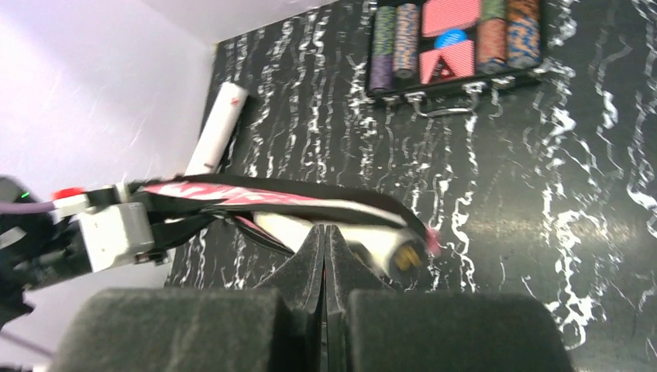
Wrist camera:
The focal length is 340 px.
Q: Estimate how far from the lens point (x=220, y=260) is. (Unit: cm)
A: 78.1
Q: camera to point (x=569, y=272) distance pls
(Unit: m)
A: 0.434
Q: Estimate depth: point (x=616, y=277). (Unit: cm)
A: 40.9
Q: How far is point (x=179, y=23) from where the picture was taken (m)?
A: 0.943
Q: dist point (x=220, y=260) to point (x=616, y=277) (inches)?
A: 28.2
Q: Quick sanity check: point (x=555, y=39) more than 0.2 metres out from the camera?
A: Yes.
